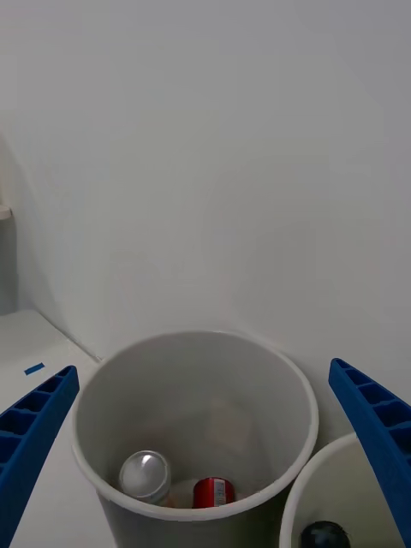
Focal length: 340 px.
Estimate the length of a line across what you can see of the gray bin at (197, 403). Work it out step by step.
True span ~ 18.9 cm
Edge pixels: (73, 440), (316, 440)
Span in the image = 316 - 73 = 243 px
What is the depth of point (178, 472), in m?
0.418
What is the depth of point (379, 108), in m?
0.227
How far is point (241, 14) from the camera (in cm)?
28.4
